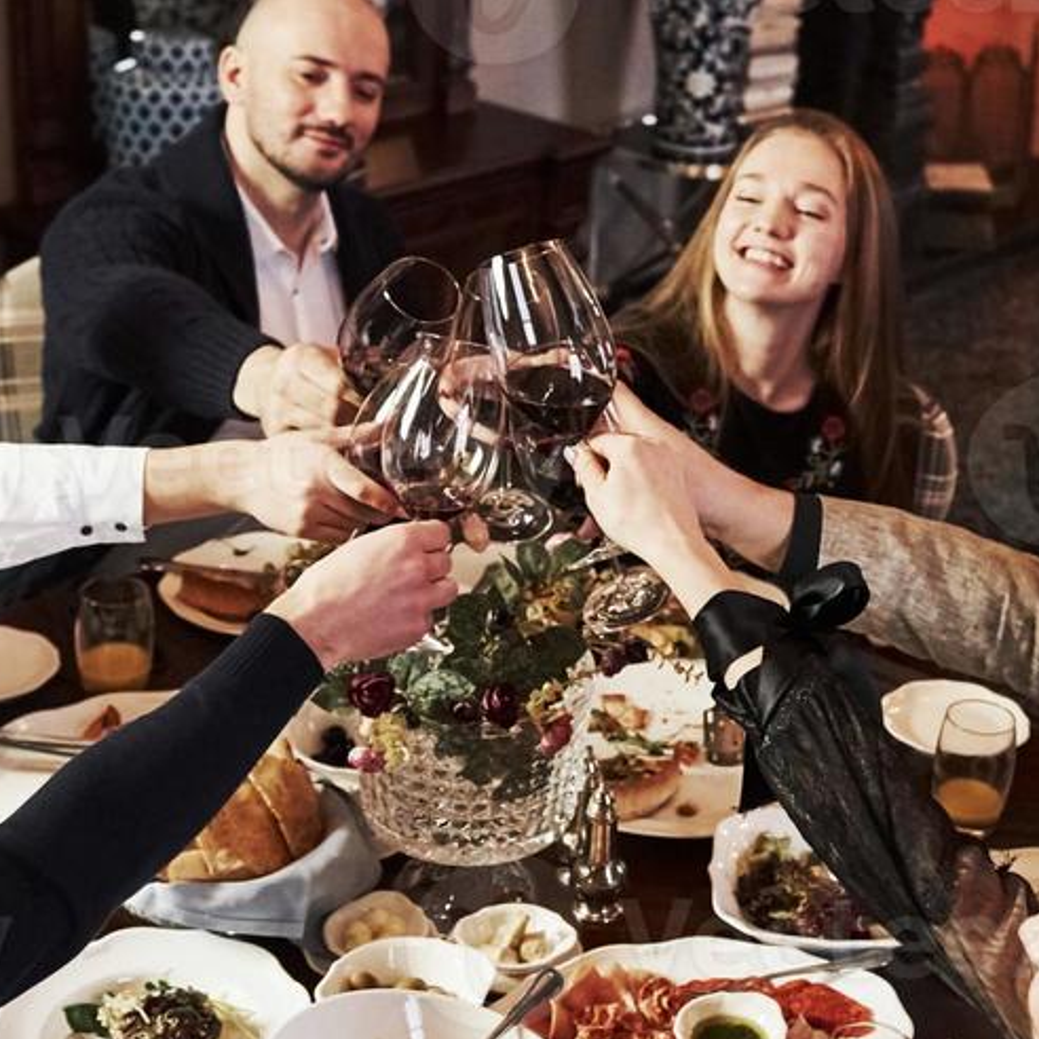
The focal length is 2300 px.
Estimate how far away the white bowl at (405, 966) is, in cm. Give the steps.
Opposite edges: (327, 969), (496, 976)
Physical size ≈ 13.1 cm
Size in the image = √((496 - 327)² + (976 - 969)²) = 169 px
Depth = focal length × physical size / size in the image = 2300 × 13.1 / 169 = 178.3 cm
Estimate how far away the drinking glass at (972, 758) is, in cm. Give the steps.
Opposite edges: (994, 695), (968, 833)
Physical size ≈ 12.6 cm
Size in the image = √((994 - 968)² + (833 - 695)²) = 140 px
Depth = focal length × physical size / size in the image = 2300 × 12.6 / 140 = 207.0 cm
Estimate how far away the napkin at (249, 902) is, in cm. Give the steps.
Opposite edges: (134, 918), (353, 808)
Physical size ≈ 19.9 cm
Size in the image = √((353 - 134)² + (918 - 808)²) = 245 px
Depth = focal length × physical size / size in the image = 2300 × 19.9 / 245 = 186.8 cm
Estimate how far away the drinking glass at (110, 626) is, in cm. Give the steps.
Opposite edges: (115, 577), (114, 692)
Physical size ≈ 11.0 cm
Size in the image = √((115 - 114)² + (692 - 577)²) = 115 px
Depth = focal length × physical size / size in the image = 2300 × 11.0 / 115 = 220.0 cm
